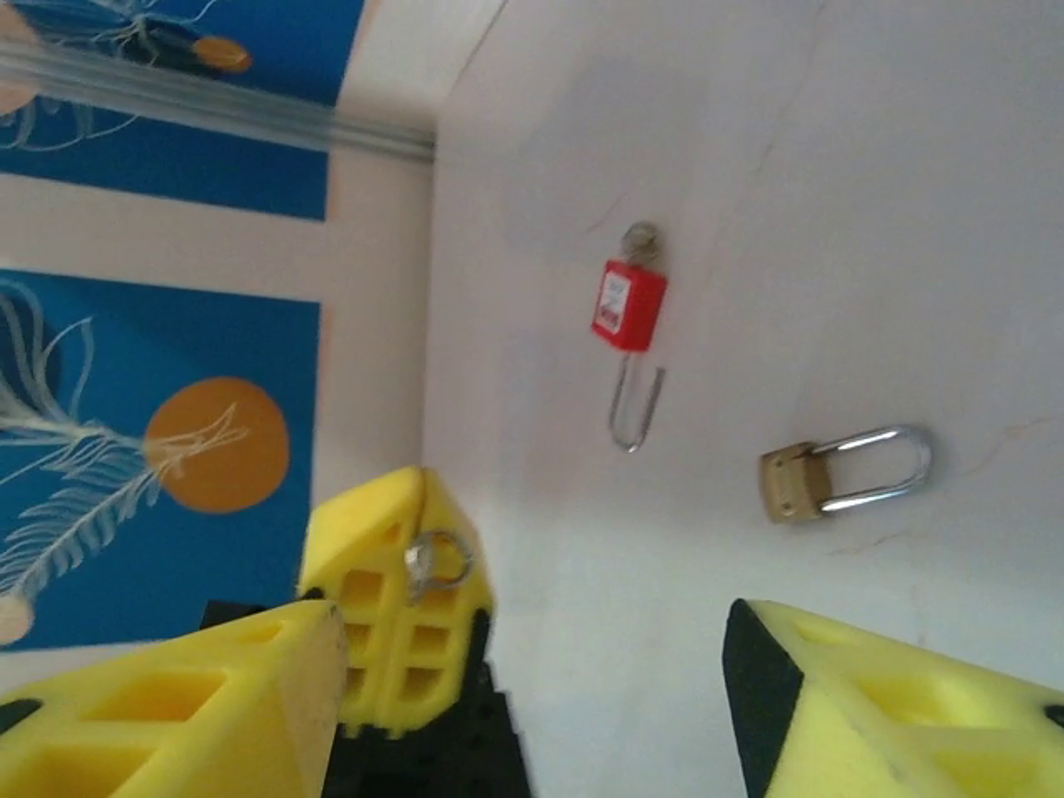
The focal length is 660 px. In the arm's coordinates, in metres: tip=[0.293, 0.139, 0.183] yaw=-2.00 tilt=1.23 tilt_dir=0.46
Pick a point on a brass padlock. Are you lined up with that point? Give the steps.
Brass padlock: at (795, 484)
Going straight down, the gripper lands: right of the picture
Error right in the picture ~ -0.105 m
Error up in the picture ~ 0.029 m
Picture right, in the arm's axes = (cos(yaw), sin(yaw)) = (cos(-2.00), sin(-2.00)) = (-0.416, -0.909)
Picture up, in the arm's axes = (-sin(yaw), cos(yaw)) = (0.909, -0.416)
Move = error right * picture right + error up * picture up = -0.105 * (-0.416, -0.909) + 0.029 * (0.909, -0.416) = (0.070, 0.083) m
Goal = tip + move = (0.293, 0.139) + (0.070, 0.083) = (0.363, 0.222) m
Length of the move = sqrt(0.070**2 + 0.083**2) = 0.109 m
Lined up (within 0.02 m)? 0.109 >= 0.02, so no
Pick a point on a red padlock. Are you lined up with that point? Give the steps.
Red padlock: at (629, 308)
Going straight down, the gripper lands: right of the picture
Error right in the picture ~ -0.209 m
Error up in the picture ~ 0.130 m
Picture right, in the arm's axes = (cos(yaw), sin(yaw)) = (cos(-2.00), sin(-2.00)) = (-0.416, -0.909)
Picture up, in the arm's axes = (-sin(yaw), cos(yaw)) = (0.909, -0.416)
Move = error right * picture right + error up * picture up = -0.209 * (-0.416, -0.909) + 0.130 * (0.909, -0.416) = (0.205, 0.136) m
Goal = tip + move = (0.293, 0.139) + (0.205, 0.136) = (0.498, 0.275) m
Length of the move = sqrt(0.205**2 + 0.136**2) = 0.246 m
Lined up (within 0.02 m)? 0.246 >= 0.02, so no
